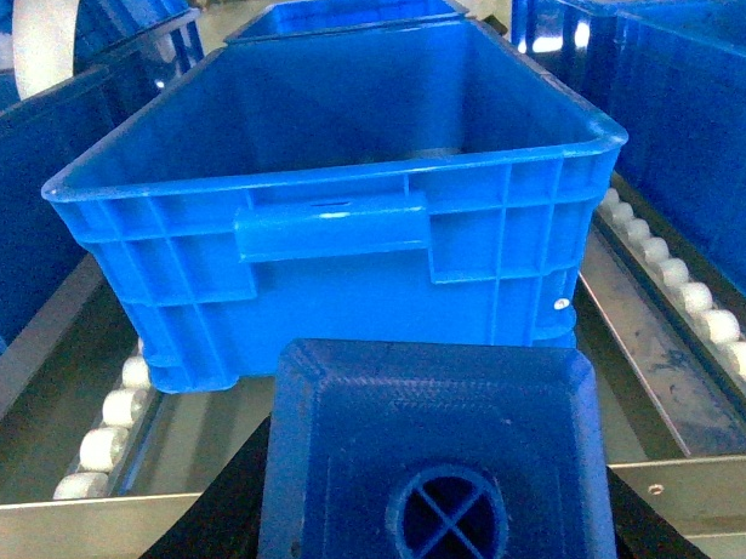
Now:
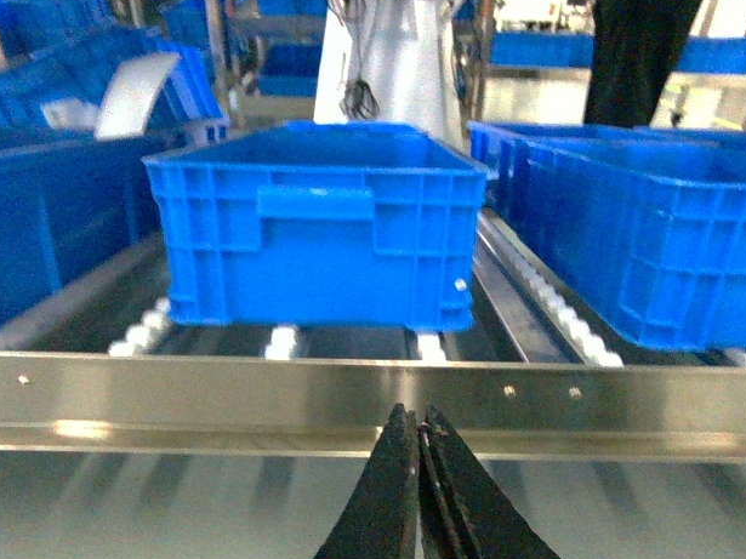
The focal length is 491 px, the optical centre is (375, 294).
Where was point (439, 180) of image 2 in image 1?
[537, 166]
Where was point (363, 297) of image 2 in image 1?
[418, 335]
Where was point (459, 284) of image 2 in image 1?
[560, 304]
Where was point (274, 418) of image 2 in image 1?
hidden
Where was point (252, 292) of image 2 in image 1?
[258, 345]
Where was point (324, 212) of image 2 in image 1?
[348, 245]
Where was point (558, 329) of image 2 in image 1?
[688, 320]
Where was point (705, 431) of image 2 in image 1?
out of view
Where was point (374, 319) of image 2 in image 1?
hidden
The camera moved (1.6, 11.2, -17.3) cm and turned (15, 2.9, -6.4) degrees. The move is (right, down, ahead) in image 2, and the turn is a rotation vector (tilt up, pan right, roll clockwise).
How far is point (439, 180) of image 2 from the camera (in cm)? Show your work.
In image 1: (537, 166)
Lens distortion: small
Corrected for the turn = (537, 166) rotated by (-15, -2.9, 6.4) degrees = (511, 315)
Shift in y = 315 - 180 = 135 px
Pixels from centre = 315 - 294 = 21 px
Depth = (focal length * move down - pixels from centre * move ahead) / shift = (491 * 11.2 - 21 * (-17.3)) / 135 = (5499.2 - (-363.3)) / 135 = 5862.5 / 135 = 43.4 cm
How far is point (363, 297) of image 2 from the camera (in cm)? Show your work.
In image 1: (418, 335)
Lens distortion: small
Corrected for the turn = (418, 335) rotated by (-15, -2.9, 6.4) degrees = (382, 473)
Shift in y = 473 - 297 = 176 px
Pixels from centre = 473 - 294 = 179 px
Depth = (focal length * move down - pixels from centre * move ahead) / shift = (491 * 11.2 - 179 * (-17.3)) / 176 = (5499.2 - (-3096.7)) / 176 = 8595.9 / 176 = 48.8 cm
